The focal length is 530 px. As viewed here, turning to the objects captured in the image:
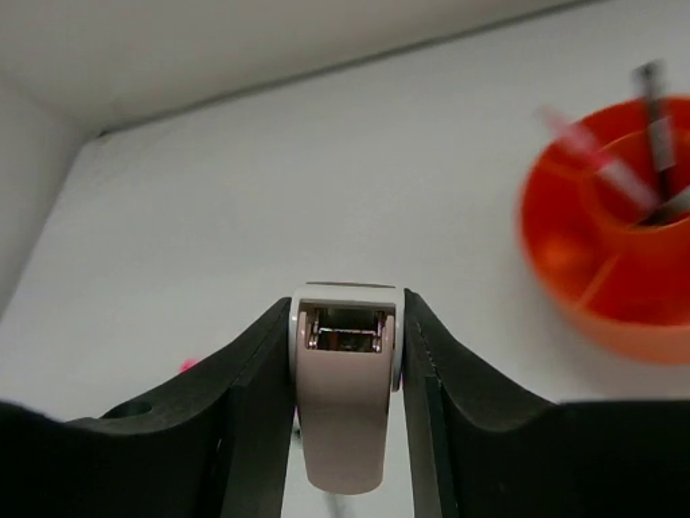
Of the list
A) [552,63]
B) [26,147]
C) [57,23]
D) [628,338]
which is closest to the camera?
[628,338]

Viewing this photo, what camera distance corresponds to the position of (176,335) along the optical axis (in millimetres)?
568

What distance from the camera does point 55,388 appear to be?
0.633 metres

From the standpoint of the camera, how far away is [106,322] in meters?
0.638

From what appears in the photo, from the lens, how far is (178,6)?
60.8cm

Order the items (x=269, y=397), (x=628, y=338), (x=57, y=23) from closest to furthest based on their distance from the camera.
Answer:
(x=269, y=397), (x=628, y=338), (x=57, y=23)

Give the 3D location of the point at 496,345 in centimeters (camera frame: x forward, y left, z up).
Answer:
(39.0, -11.2, -6.3)

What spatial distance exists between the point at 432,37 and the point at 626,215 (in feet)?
1.214

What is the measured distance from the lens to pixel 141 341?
59.2 centimetres

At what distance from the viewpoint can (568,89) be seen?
452mm

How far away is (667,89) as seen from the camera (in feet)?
1.327

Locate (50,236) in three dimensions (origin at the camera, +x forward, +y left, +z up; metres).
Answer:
(0.798, 0.434, 0.034)

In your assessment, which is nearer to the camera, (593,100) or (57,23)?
(593,100)

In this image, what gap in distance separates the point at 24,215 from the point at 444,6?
0.690m

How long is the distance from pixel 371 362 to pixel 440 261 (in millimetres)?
357

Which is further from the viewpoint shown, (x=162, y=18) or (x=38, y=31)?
(x=38, y=31)

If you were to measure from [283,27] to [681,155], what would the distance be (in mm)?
471

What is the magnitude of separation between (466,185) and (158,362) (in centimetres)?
36.1

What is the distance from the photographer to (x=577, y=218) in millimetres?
334

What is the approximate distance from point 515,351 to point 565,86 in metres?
0.243

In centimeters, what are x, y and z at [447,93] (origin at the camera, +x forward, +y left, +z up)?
(52.2, -10.3, 16.6)

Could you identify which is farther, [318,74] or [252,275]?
[318,74]

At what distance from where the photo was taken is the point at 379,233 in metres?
0.489
